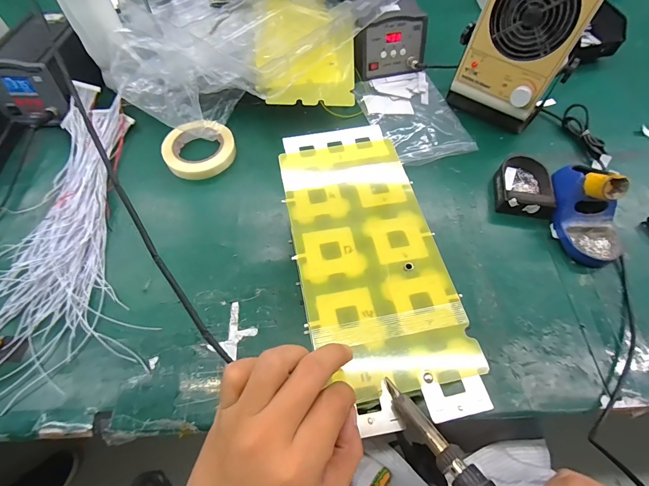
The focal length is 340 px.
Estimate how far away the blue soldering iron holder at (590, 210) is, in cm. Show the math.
Endpoints: (588, 167), (588, 267)
Real span ≈ 14.4 cm
Span in the image = 267 − 167 = 100 px
Depth = focal length × real span ÷ span in the image = 340 × 14.4 ÷ 100 = 49.0 cm
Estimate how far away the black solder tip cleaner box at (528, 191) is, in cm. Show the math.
Endpoints: (524, 156), (524, 216)
Real span ≈ 9.6 cm
Span in the image = 216 − 156 = 60 px
Depth = focal length × real span ÷ span in the image = 340 × 9.6 ÷ 60 = 54.4 cm
